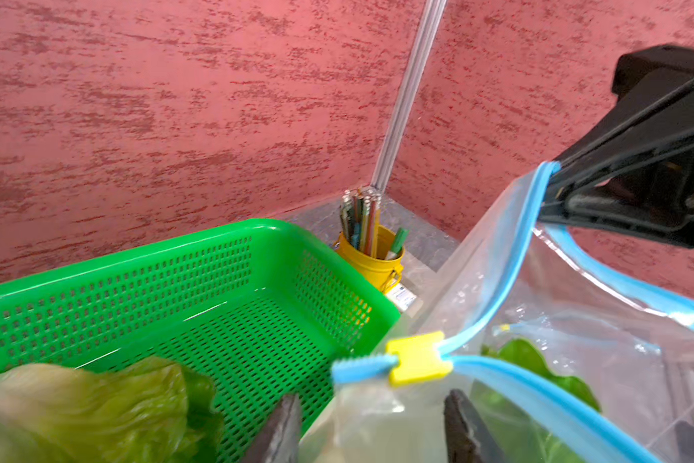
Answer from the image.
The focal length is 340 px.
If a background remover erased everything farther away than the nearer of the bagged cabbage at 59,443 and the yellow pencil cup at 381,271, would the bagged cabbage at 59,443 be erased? no
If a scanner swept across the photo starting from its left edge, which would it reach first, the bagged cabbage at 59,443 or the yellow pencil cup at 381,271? the bagged cabbage
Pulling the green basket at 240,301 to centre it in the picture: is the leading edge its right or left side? right
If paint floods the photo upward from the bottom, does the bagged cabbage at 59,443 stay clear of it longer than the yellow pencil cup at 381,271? no
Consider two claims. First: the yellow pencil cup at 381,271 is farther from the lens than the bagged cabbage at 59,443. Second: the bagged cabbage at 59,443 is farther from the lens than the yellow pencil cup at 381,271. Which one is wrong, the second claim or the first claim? the second claim
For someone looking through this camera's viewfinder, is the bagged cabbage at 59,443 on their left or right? left
